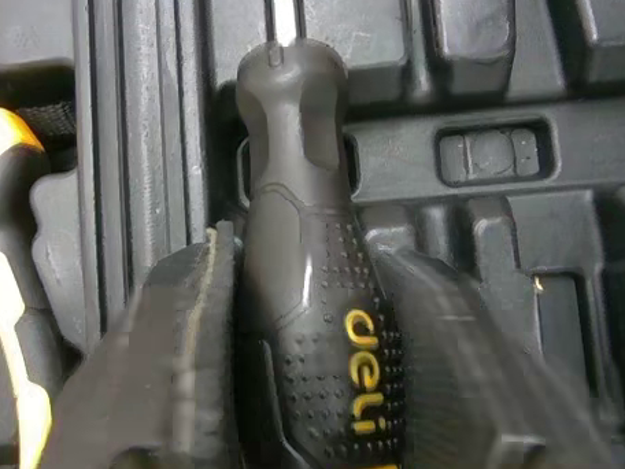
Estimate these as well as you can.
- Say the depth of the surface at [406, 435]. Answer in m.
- Roughly 0.075m
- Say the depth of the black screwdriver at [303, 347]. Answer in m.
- Roughly 0.071m
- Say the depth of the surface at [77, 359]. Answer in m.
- Roughly 0.105m
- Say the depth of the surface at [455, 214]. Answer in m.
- Roughly 0.111m
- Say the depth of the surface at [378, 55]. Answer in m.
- Roughly 0.107m
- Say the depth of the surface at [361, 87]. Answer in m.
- Roughly 0.111m
